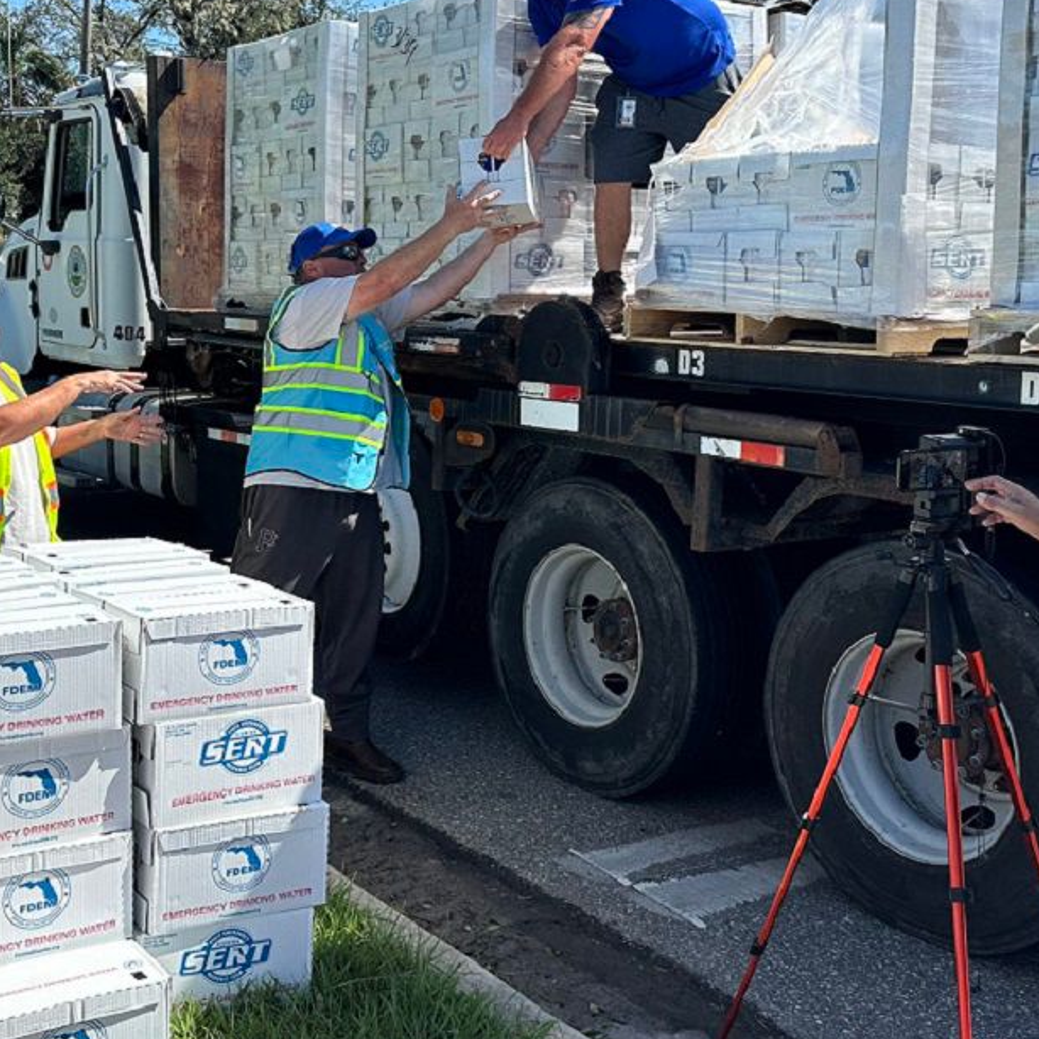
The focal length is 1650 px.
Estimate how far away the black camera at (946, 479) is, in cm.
348.6
